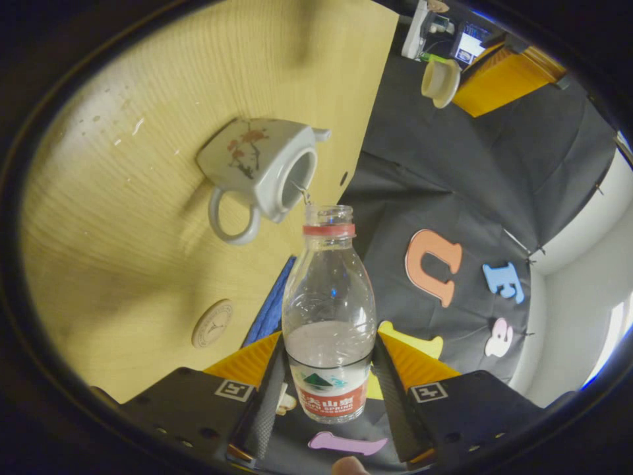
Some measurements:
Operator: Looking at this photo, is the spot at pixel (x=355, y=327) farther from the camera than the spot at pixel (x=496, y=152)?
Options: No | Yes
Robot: No
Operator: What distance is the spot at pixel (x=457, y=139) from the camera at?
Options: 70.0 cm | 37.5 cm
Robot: 70.0 cm
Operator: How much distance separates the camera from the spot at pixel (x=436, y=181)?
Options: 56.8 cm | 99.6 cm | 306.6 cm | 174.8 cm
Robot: 99.6 cm
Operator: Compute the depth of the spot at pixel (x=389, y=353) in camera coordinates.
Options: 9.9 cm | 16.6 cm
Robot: 9.9 cm
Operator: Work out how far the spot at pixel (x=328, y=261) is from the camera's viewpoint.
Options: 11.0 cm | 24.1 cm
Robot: 11.0 cm
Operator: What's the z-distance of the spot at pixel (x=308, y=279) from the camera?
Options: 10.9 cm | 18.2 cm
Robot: 10.9 cm
